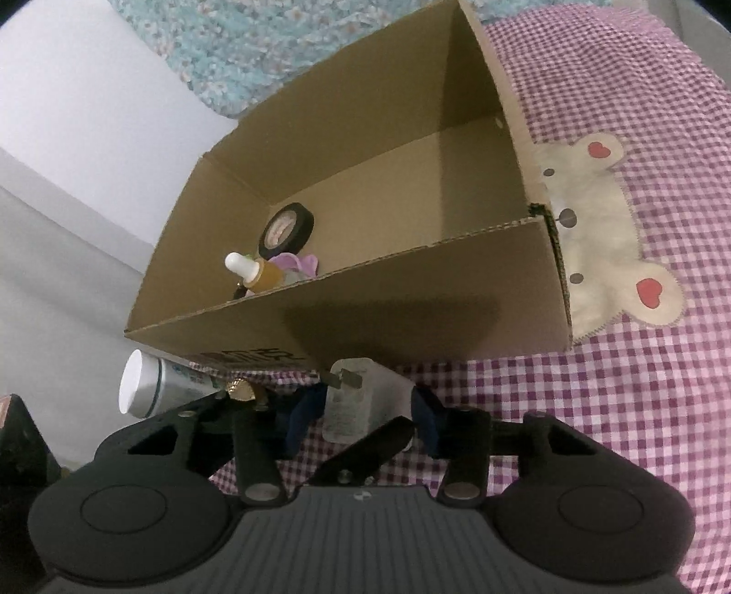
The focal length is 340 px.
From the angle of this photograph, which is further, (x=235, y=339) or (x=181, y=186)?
(x=181, y=186)

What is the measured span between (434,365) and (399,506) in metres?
0.14

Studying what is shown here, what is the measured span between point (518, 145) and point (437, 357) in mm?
122

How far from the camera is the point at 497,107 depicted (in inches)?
8.96

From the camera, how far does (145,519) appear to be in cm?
4.0

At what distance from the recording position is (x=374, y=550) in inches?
1.63

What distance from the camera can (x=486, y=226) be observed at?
7.92 inches

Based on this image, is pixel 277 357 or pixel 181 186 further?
pixel 181 186

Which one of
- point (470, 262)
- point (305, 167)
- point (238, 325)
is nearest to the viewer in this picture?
point (470, 262)

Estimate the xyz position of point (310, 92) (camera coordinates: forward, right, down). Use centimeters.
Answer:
(24.5, -4.3, -18.4)

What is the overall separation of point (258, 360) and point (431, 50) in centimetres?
26.3

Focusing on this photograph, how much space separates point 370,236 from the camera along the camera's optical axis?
0.865 feet

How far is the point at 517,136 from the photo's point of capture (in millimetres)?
77

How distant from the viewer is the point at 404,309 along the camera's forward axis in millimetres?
120

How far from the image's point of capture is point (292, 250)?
0.31 meters

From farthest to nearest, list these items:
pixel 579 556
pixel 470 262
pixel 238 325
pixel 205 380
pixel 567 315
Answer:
pixel 205 380 → pixel 238 325 → pixel 567 315 → pixel 470 262 → pixel 579 556

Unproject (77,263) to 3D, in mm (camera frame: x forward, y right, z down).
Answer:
(786, -889, -145)

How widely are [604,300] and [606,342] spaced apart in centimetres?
2.2

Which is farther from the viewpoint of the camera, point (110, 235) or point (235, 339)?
point (110, 235)

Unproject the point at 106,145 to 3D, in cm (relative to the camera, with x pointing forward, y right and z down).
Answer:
(61.8, -65.8, -42.5)

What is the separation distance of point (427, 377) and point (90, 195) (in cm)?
86.7

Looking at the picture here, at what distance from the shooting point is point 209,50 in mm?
732

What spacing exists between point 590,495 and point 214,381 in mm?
266
